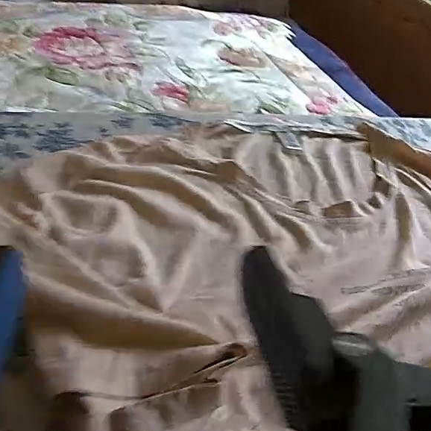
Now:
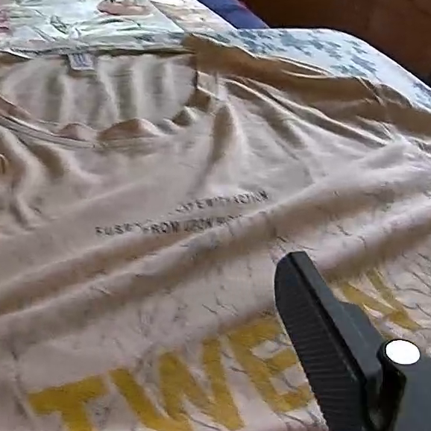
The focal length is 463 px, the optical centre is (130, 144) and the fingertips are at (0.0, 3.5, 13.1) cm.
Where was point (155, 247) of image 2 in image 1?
[380, 305]
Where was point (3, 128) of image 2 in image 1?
[250, 198]
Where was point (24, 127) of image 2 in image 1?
[266, 199]
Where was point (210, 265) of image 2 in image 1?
[411, 320]
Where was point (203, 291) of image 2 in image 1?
[409, 338]
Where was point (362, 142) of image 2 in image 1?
out of view
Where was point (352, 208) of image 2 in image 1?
out of view
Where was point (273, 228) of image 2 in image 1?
out of view
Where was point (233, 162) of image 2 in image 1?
[414, 242]
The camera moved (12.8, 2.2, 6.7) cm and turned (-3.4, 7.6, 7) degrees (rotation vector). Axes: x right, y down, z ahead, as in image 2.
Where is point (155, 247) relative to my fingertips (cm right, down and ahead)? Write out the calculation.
Same point in image 1: (380, 305)
Lens distortion: too large to triangulate
Depth by eye ≈ 21.9 cm
Right of the camera = (x - centre x) · depth / focal length = (155 - 130) · 21.9 / 463 = 1.2 cm
Down from the camera = (y - centre y) · depth / focal length = (247 - 144) · 21.9 / 463 = 4.9 cm
From the fingertips = (right, down, depth) - fingertips = (1.2, 4.9, 21.9) - (0.0, 3.5, 13.1) = (1.2, 1.4, 8.8) cm
Between the fingers? no
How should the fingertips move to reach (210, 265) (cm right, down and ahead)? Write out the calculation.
Same point in image 1: (411, 320)
Lens distortion: too large to triangulate
Depth by eye ≈ 21.4 cm
Right of the camera ≈ 3.8 cm
Down from the camera ≈ 5.8 cm
From the fingertips = (right, down, depth) - fingertips = (3.8, 5.8, 21.4) - (0.0, 3.5, 13.1) = (3.8, 2.3, 8.3) cm
Between the fingers? no
